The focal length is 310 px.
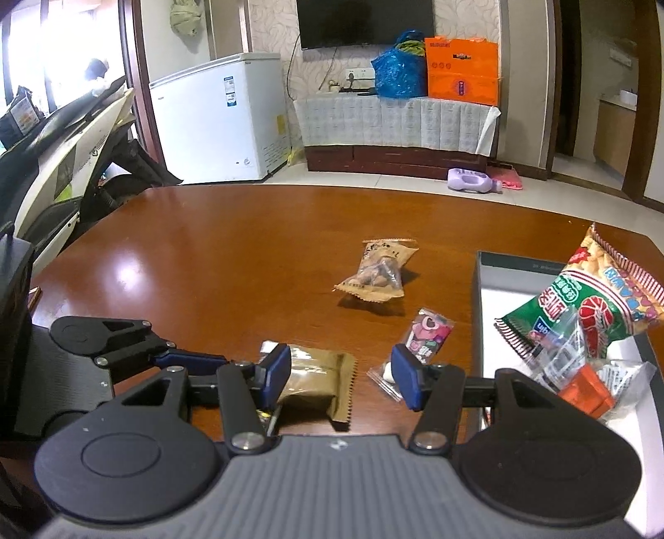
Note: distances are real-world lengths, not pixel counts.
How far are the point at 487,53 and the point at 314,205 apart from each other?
4.910ft

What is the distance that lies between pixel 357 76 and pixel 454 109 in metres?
0.832

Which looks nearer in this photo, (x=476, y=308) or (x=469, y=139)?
(x=476, y=308)

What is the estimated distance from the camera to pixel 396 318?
275mm

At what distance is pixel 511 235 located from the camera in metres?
0.369

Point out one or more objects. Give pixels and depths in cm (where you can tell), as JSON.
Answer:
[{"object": "grey box", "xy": [481, 299]}, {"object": "orange packet", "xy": [587, 389]}, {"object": "pink candy packet", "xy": [419, 346]}, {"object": "green-and-red chip bag", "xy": [580, 306], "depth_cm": 15.9}, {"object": "white freezer", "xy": [225, 123], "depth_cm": 172.4}, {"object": "tan packet", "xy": [318, 379], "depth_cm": 20.2}]

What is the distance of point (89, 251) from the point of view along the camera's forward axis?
465 mm

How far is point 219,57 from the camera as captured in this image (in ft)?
6.649

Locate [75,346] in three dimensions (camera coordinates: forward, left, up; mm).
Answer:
(132, 156, -44)

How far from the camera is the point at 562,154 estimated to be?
2402 millimetres

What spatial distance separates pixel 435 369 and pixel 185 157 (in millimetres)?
2382

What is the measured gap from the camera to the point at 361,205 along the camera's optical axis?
462 mm

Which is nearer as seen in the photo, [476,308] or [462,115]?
[476,308]

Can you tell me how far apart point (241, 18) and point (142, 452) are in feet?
9.186

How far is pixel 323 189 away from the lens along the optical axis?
1.726 feet

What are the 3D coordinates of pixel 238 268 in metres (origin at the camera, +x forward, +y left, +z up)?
(0.360, 0.116, 0.007)

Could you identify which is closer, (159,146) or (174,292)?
(174,292)

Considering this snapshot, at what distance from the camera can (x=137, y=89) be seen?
1625 millimetres
